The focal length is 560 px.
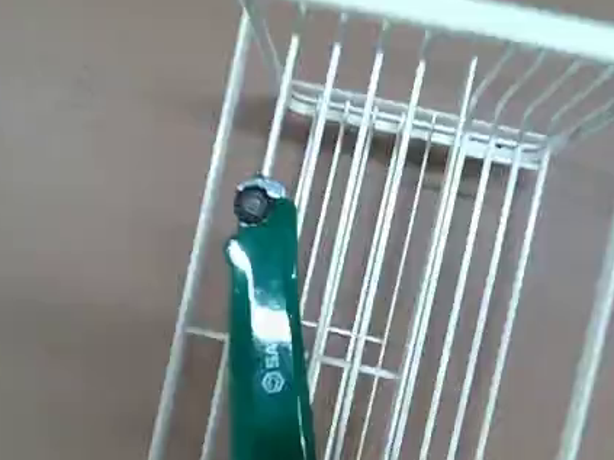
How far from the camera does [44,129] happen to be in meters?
0.416

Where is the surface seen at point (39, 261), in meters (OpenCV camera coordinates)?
(-0.190, 0.023, 0.410)

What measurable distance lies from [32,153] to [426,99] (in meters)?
0.281

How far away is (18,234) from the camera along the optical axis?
41.2 centimetres

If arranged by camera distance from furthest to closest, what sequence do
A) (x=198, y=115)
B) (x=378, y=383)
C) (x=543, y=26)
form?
(x=198, y=115) > (x=378, y=383) > (x=543, y=26)

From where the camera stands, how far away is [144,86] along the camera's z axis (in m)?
0.413

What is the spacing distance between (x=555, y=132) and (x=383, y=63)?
0.423ft

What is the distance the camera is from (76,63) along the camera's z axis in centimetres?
41.8

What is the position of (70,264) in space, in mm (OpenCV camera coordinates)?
(-168, 25, 408)

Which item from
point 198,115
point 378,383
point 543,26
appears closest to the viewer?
point 543,26

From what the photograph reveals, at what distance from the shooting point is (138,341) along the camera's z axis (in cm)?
40.0

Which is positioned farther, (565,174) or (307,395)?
(565,174)

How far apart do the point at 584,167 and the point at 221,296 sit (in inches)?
10.62

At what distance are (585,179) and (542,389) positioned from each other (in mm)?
150

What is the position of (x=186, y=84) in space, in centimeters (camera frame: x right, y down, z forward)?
(-8.4, -10.2, 41.1)

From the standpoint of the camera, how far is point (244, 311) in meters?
0.222

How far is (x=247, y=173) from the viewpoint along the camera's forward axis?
40.2cm

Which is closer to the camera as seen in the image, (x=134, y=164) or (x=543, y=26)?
(x=543, y=26)

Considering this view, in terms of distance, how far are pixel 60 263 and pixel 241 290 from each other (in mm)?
238

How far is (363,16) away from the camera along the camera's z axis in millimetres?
227

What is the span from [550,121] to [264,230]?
0.258m

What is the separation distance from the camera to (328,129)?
1.309 feet

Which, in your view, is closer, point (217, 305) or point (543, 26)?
point (543, 26)
